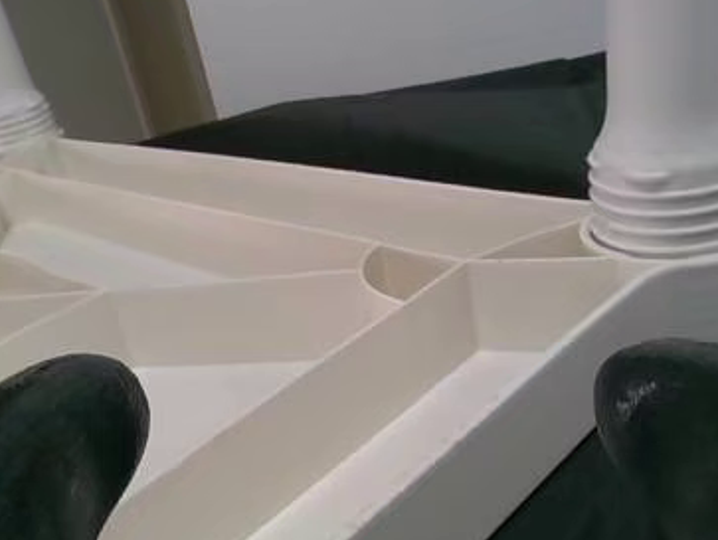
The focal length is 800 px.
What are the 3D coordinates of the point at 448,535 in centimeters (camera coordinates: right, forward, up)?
(1.7, 15.1, -5.0)

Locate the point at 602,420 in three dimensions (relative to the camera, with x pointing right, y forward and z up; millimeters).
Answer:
(29, 98, -18)

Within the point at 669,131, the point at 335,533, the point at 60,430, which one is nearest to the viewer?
the point at 60,430

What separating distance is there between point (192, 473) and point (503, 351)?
93 mm

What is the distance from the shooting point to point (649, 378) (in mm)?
92

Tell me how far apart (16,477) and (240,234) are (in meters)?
0.23

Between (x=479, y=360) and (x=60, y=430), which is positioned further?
(x=479, y=360)

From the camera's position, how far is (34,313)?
0.26 metres

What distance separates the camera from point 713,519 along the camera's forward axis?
7.9cm

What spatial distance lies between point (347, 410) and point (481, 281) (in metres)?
0.05

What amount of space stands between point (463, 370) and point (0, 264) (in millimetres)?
230

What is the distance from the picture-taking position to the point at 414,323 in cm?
19.9

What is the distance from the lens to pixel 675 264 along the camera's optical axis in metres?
0.19

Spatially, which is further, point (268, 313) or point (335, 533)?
point (268, 313)

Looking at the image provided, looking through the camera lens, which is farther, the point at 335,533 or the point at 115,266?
the point at 115,266

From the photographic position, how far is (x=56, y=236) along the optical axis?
39.5 cm

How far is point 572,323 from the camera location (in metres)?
0.20

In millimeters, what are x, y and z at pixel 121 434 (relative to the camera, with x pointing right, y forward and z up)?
(-28, 93, -19)

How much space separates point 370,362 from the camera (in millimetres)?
189

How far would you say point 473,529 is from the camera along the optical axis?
15.7 cm

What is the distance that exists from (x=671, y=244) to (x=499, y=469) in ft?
0.24

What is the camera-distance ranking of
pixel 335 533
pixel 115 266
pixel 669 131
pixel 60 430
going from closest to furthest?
pixel 60 430 < pixel 335 533 < pixel 669 131 < pixel 115 266

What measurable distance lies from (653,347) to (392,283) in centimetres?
13.7
